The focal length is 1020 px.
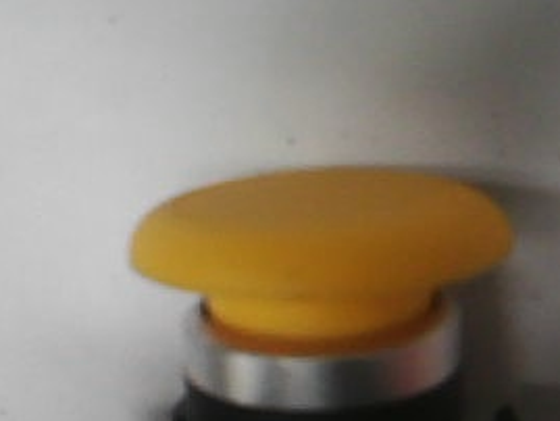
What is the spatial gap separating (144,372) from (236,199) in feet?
0.119

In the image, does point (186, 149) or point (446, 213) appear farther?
point (186, 149)

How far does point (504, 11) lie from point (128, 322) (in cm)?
6.1

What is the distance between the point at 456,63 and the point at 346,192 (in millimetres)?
24

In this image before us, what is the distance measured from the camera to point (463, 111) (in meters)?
0.122

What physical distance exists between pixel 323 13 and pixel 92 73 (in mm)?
30

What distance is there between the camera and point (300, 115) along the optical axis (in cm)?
12.5

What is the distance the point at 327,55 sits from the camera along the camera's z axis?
0.123 metres

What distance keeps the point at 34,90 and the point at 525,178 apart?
62 mm

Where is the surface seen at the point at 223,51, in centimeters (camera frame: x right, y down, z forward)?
(-0.7, -1.9, 12.5)

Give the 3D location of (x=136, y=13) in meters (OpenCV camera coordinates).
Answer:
(-0.018, -0.024, 0.126)

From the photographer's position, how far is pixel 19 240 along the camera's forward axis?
0.440 ft

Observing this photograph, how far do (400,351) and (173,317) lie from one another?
43mm

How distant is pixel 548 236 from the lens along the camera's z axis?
4.84 inches

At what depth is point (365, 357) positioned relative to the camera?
9.7 centimetres

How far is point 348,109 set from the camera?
12.4 centimetres

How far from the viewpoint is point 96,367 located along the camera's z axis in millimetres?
135

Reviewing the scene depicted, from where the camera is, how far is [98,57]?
5.05 inches

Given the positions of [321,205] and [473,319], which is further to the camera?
[473,319]

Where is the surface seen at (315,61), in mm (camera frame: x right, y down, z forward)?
(4, -18, 124)

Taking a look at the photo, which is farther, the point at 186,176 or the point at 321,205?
the point at 186,176
